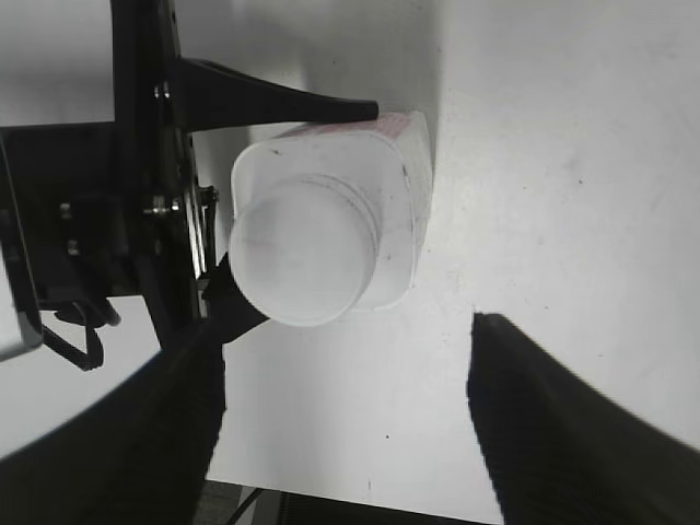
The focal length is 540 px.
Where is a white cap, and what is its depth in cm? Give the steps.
Position in the image: (304, 237)
Endpoints: (235, 279), (374, 223)
Size in the image = √((374 − 235)² + (279 − 223)²) = 150 px
Real size ≈ 3.9 cm
Depth = focal length × real size ÷ size in the image = 540 × 3.9 ÷ 150 = 14.0 cm
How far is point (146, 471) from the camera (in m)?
0.078
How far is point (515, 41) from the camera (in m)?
0.222
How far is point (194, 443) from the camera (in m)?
0.100
